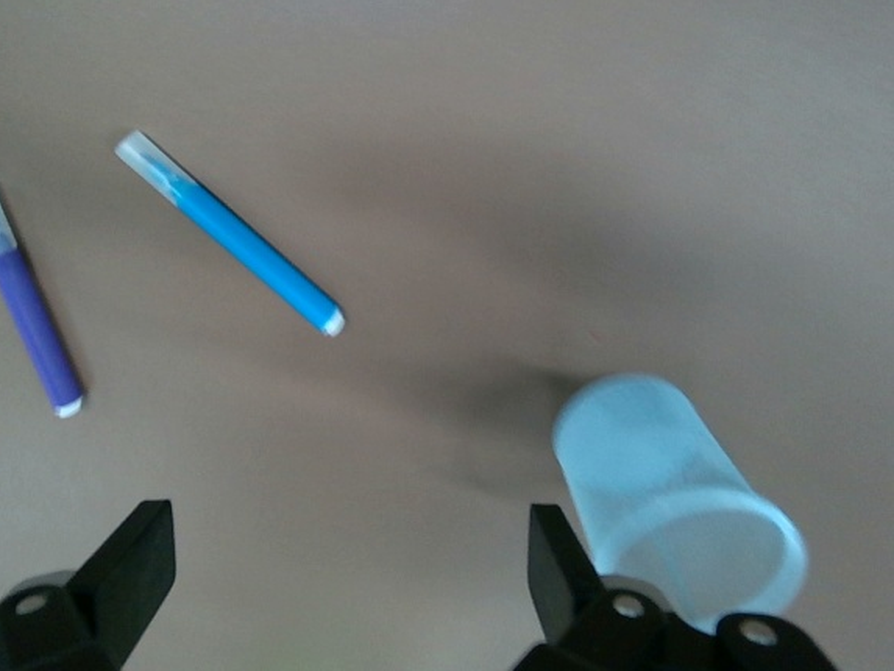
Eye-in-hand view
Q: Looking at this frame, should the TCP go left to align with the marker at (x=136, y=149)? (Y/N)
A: Y.
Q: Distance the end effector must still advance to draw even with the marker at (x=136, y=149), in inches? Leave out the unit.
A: 5.1
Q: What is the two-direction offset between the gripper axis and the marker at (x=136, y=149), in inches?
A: left: 4.3 / up: 4.5
